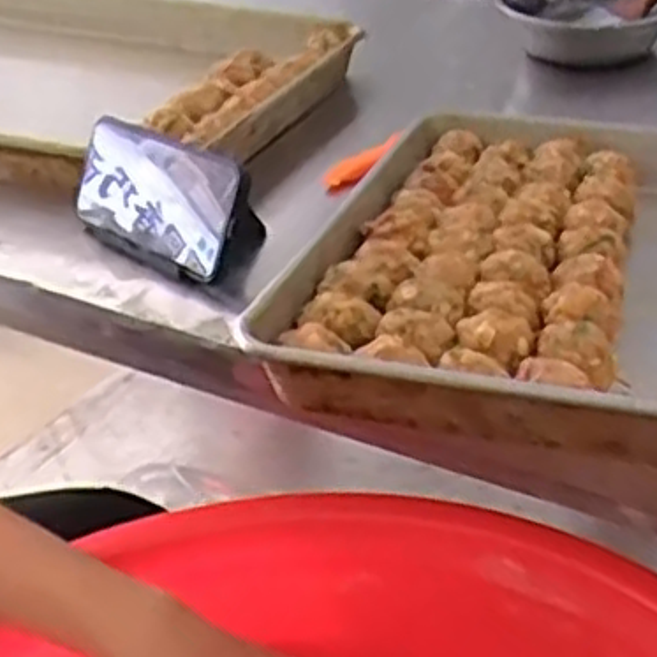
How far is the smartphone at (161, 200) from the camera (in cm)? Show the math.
Edges: (82, 172), (234, 228)
Actual size parallel to the image plane ≈ 11.0 cm
Size in pixels = sqrt((234 - 82)^2 + (228 - 172)^2) = 162 px
Focal length ≈ 1020 px
Distance from the camera = focal length * actual size / size in pixels = 1020 * 11.0 / 162 = 69.3 cm
